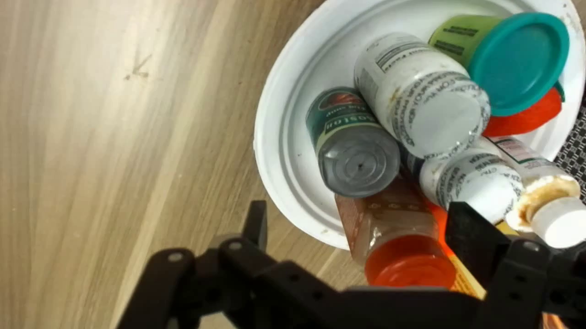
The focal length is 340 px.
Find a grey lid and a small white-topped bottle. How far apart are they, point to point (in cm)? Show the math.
Grey lid: at (359, 160), depth ~ 17.3 cm
Small white-topped bottle: at (480, 183), depth ~ 16.7 cm
Difference in the image plane ~ 6.0 cm
Depth difference = 17.3 - 16.7 = 0.6 cm
Total distance = sqrt(difference in the image plane**2 + depth difference**2) = sqrt(6.0**2 + 0.6**2) = 6.0 cm
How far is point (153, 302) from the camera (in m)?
0.088
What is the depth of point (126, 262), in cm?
29.6
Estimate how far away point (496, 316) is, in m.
0.075
